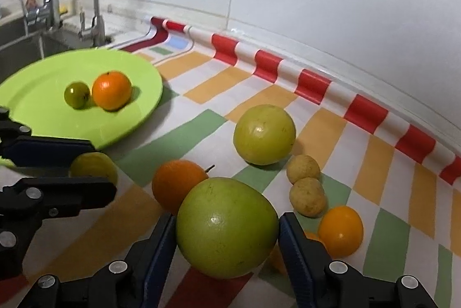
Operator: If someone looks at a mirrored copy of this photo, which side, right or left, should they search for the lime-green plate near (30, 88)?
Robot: right
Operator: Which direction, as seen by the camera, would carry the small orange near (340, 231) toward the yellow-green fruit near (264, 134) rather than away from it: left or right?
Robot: left
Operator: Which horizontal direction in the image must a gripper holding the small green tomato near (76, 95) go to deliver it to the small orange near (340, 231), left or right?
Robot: right
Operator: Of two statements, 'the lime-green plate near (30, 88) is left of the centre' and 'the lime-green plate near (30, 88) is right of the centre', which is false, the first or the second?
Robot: the second
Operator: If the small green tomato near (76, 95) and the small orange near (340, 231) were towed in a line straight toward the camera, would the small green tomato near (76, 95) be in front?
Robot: no
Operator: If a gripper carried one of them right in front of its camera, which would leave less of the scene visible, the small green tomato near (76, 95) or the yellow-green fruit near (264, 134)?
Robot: the yellow-green fruit
